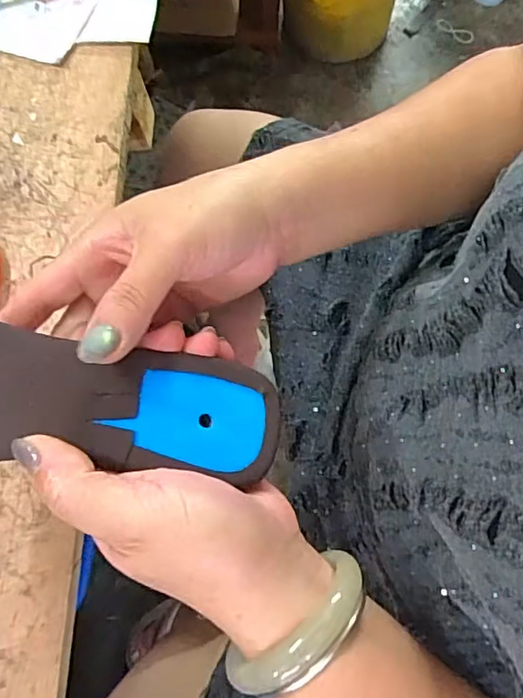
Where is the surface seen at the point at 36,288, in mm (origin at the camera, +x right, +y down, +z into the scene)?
(-104, -29, 264)

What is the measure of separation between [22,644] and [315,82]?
120.6 centimetres

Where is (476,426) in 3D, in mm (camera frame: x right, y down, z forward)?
(95, 33, 241)

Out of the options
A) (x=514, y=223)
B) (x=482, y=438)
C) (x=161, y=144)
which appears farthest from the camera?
(x=161, y=144)

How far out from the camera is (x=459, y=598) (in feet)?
0.825

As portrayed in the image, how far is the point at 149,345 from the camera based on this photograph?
25.1 cm

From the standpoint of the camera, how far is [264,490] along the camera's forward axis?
0.259 meters

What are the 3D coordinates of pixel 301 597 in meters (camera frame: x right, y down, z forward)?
(0.017, 0.098, 0.227)

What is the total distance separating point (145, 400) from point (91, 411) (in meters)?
0.023

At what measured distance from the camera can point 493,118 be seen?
309 mm

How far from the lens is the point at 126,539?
211 mm

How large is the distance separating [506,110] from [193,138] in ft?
1.190

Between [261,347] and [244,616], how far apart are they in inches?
12.04

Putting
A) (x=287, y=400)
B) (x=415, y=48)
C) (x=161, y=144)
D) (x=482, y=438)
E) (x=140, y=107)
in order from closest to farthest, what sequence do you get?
(x=482, y=438) < (x=140, y=107) < (x=287, y=400) < (x=161, y=144) < (x=415, y=48)

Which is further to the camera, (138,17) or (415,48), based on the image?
(415,48)

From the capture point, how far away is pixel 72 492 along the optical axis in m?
0.210

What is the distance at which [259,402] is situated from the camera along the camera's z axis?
0.262 meters

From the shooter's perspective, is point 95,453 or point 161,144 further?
point 161,144

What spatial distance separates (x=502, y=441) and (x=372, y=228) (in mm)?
149

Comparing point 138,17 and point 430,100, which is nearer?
point 430,100

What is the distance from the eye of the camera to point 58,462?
0.218m

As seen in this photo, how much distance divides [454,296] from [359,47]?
1142mm

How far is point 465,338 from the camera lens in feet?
0.833
